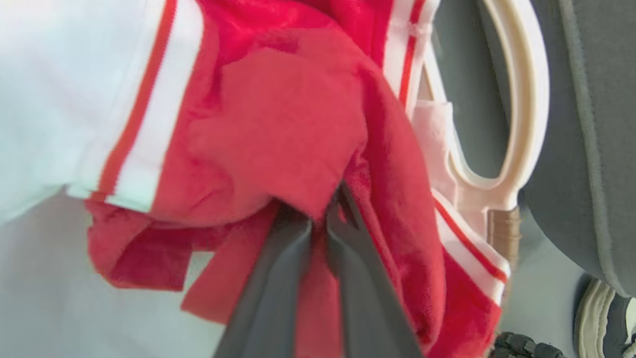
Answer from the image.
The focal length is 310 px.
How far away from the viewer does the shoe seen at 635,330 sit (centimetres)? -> 49.0 centimetres
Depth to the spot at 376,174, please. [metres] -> 0.104 metres
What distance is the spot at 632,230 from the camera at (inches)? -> 9.5 inches
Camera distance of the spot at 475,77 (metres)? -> 0.316 metres
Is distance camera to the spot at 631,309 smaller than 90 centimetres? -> yes
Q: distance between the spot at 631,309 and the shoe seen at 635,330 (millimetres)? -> 40 millimetres
